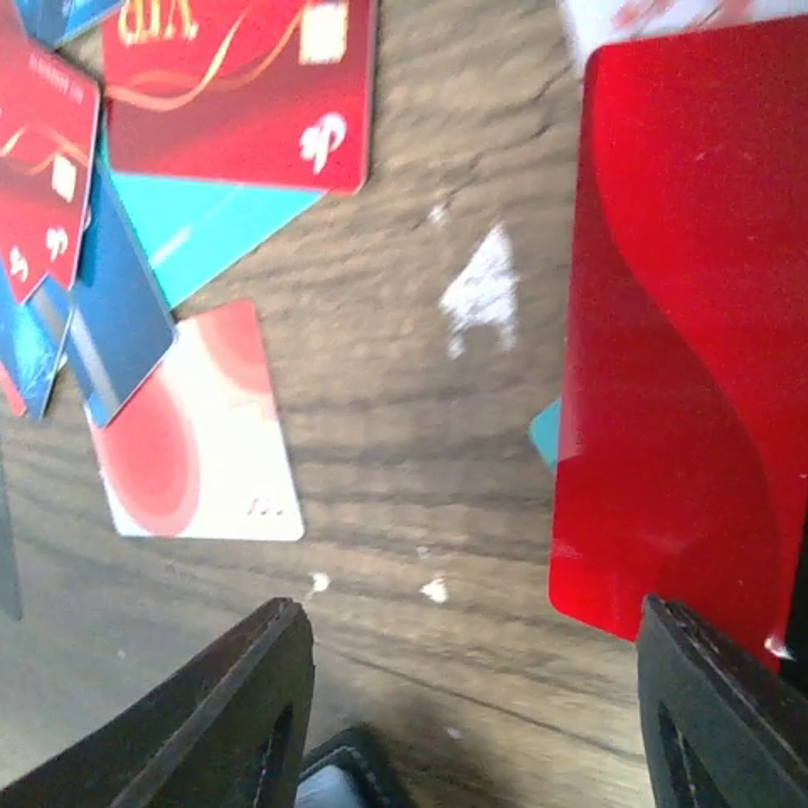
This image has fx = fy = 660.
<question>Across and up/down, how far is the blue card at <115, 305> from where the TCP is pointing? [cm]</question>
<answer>9.5 cm to the left; 2.2 cm up.</answer>
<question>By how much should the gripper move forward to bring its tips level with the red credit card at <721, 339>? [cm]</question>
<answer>0.8 cm.</answer>
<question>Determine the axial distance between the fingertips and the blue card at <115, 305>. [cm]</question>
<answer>9.4 cm.</answer>
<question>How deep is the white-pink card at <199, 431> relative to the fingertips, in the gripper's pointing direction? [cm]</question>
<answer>7.1 cm.</answer>
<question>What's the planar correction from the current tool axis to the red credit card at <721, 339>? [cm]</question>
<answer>3.1 cm to the right; 4.4 cm up.</answer>
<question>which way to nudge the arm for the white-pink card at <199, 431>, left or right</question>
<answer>Left.</answer>
